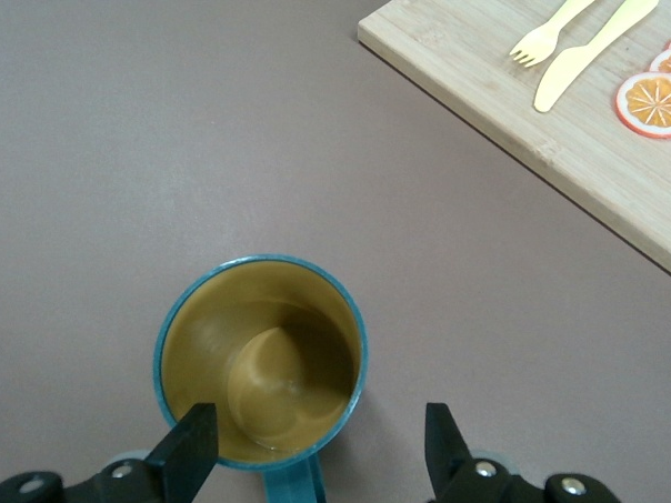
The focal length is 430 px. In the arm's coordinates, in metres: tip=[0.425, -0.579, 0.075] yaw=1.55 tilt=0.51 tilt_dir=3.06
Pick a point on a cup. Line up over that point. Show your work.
Cup: at (261, 341)
Spot straight below the gripper: (320, 434)
Offset right in the image ~ -0.036 m
Offset up in the image ~ 0.054 m
Image right, in the arm's axes = (cos(yaw), sin(yaw)) = (cos(1.55), sin(1.55)) = (0.021, 1.000)
Image up, in the arm's axes = (-sin(yaw), cos(yaw)) = (-1.000, 0.021)
Move = offset right * image right + offset up * image up = -0.036 * (0.021, 1.000) + 0.054 * (-1.000, 0.021) = (-0.055, -0.035) m
Target = tip + move = (0.425, -0.579) + (-0.055, -0.035) = (0.370, -0.614) m
Length of the move = sqrt((-0.055)**2 + (-0.035)**2) = 0.065 m
Lined up already (within 0.02 m)? 0.065 >= 0.02, so no
